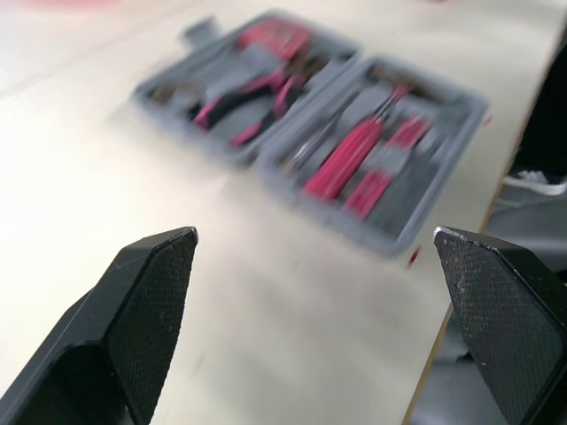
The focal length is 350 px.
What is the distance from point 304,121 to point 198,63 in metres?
0.12

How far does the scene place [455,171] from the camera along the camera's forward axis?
28.3cm

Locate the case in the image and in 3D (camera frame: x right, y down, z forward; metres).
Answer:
(372, 147), at (0.069, -0.049, 0.270)

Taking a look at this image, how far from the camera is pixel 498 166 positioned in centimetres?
29.3

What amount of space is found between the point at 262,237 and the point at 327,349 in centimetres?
7.9

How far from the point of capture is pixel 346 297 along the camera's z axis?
0.685 feet

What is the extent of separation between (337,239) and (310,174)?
5.1 cm

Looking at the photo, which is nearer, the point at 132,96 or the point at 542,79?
the point at 132,96

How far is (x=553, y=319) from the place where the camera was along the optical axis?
5.9 cm

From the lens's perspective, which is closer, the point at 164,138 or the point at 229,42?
the point at 164,138

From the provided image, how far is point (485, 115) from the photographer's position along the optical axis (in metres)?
0.33

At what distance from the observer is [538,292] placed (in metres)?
0.06

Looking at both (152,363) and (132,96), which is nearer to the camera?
(152,363)

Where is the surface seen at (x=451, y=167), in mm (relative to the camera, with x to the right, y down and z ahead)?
(129, -33, 265)

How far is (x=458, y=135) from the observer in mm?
289

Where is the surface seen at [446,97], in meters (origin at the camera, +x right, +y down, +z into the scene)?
(0.151, -0.105, 0.321)

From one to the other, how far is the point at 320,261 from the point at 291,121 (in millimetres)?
119

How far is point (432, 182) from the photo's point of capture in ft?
0.84
